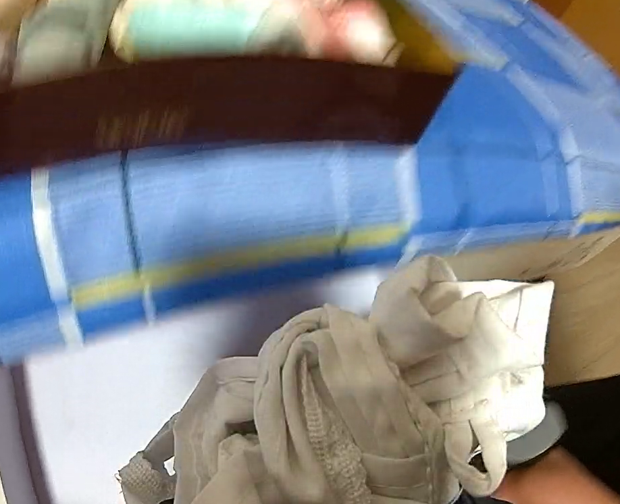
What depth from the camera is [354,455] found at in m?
0.07

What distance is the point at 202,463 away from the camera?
0.264 feet

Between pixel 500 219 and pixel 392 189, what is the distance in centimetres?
9.6

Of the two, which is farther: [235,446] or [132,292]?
[132,292]

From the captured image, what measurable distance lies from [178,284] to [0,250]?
0.10 meters

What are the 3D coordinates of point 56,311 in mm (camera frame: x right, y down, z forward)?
(-127, 23, 180)

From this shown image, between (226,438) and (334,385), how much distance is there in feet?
0.09

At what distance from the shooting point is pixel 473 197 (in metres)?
0.27

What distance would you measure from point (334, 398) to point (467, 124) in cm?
26.3

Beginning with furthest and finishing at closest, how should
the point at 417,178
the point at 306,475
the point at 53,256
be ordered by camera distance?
1. the point at 417,178
2. the point at 53,256
3. the point at 306,475

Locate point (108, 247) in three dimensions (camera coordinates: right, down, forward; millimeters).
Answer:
(-97, -6, 186)

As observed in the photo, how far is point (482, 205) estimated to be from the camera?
0.898 feet

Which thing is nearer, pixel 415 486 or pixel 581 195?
pixel 415 486

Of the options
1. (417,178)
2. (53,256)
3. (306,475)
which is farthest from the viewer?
(417,178)

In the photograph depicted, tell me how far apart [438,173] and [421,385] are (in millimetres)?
205

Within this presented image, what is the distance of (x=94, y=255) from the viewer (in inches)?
7.25

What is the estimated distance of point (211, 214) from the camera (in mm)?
206

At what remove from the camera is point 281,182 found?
0.22 meters

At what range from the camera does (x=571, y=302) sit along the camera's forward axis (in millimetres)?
789

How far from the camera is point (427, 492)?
0.07 metres

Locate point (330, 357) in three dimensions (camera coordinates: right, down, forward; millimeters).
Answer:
(4, 20, 75)

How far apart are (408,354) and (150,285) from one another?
0.513ft

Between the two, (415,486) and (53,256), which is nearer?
(415,486)
